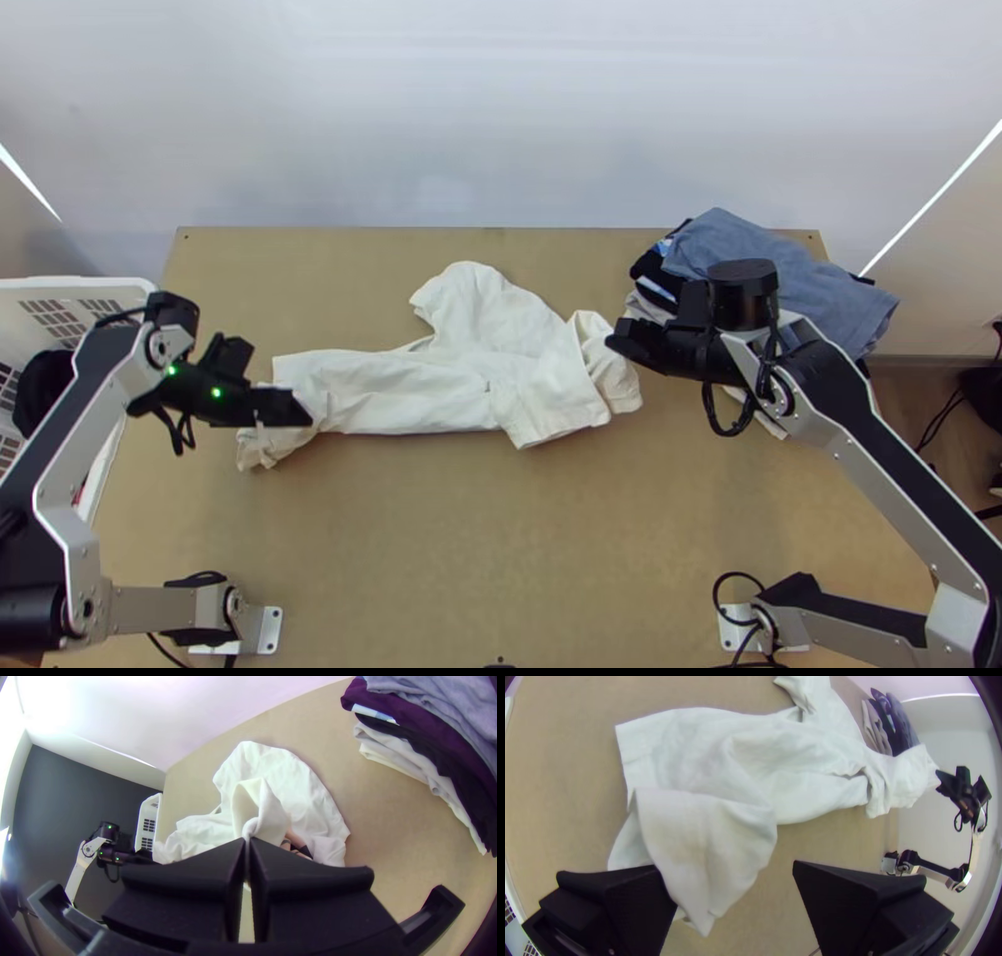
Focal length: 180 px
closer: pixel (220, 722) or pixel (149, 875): Pixel (149, 875).
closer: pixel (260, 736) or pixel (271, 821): Pixel (271, 821).
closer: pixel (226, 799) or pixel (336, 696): Pixel (336, 696).
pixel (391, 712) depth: 0.145 metres.
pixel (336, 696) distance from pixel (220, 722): 0.488 metres.
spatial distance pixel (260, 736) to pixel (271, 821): 0.365 metres.
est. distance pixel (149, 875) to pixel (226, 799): 0.405 metres.
